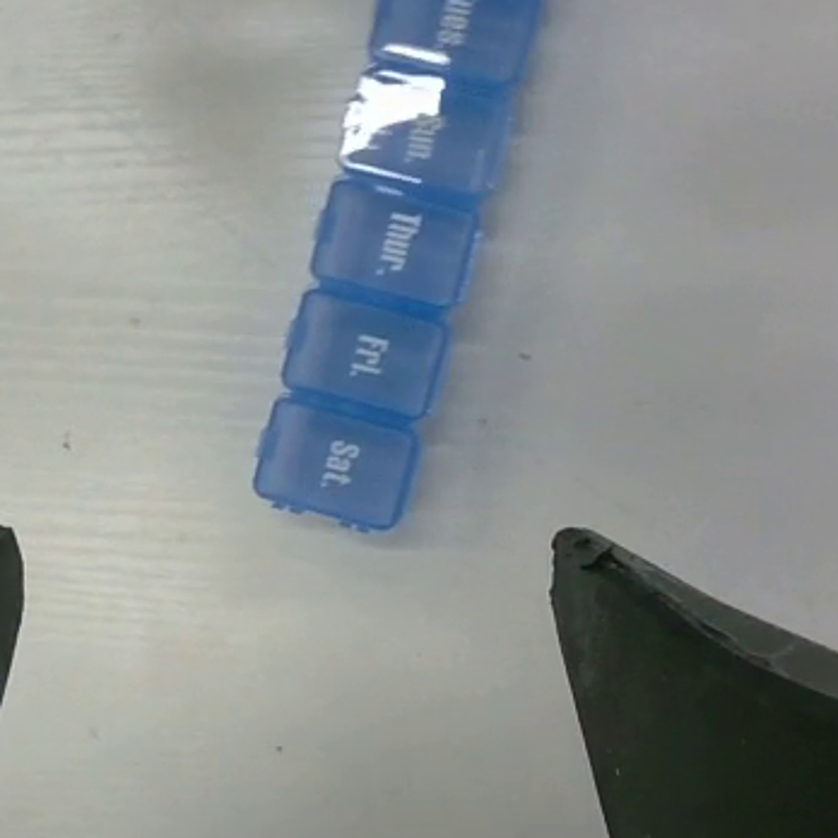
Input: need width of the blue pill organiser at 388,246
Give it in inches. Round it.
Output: Maybe 1 in.
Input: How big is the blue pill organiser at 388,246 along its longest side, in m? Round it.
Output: It comes to about 0.04 m.
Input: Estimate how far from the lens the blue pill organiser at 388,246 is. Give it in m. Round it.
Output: Around 0.23 m.
